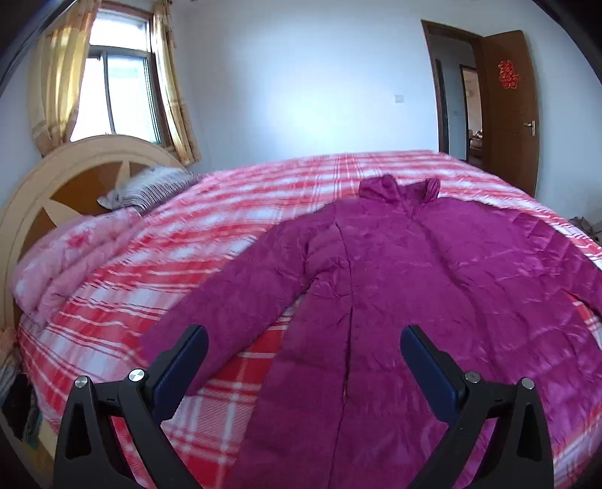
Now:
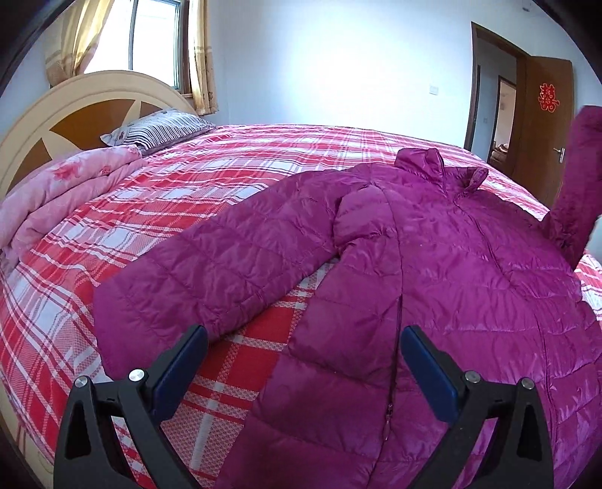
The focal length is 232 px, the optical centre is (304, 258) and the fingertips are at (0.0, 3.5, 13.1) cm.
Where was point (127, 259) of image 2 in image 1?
[158, 313]
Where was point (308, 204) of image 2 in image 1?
[285, 251]
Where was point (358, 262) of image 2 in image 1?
[321, 290]
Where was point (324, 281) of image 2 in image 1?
[299, 308]
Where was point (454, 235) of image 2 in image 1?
[401, 251]
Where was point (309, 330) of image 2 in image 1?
[290, 341]
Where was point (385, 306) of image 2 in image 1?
[339, 317]
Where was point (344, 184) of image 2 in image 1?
[312, 228]
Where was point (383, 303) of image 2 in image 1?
[339, 315]
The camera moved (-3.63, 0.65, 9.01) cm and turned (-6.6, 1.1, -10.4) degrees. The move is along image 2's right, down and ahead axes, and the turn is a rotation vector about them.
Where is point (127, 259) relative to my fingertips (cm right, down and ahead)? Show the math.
Same point in image 1: (158, 313)
Lens distortion: too large to triangulate
Estimated depth ≈ 22.8 cm
Right of the camera ≈ -22.0 cm
Down from the camera ≈ 0.1 cm
Offset = (right, down, depth) - fingertips = (-22.0, 0.1, 22.8) - (0.0, 3.5, 13.1) = (-22.0, -3.4, 9.7) cm
Between the fingers? no
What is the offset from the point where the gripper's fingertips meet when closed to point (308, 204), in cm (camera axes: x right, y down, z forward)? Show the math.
Same point in image 1: (285, 251)
Lens distortion: small
Without the rotation = (285, 251) rotated by (6.6, -1.1, 10.4) degrees = (284, 220)
Parallax in x = 284 - 308 = -24 px
Pixels from centre = 284 - 304 = -20 px
Depth = (focal length · move right - pixels from centre · move ahead) / parallax = (232 · (-3.63) - (-20) · 9.01) / (-24) = (-842.16 - (-180.2)) / (-24) = -661.96 / (-24) = 27.6 cm
Right of the camera ≈ 0.6 cm
Down from the camera ≈ -6.6 cm
Offset = (right, down, depth) - fingertips = (0.6, -6.6, 27.6) - (0.0, 3.5, 13.1) = (0.6, -10.1, 14.5) cm
Between the fingers? no
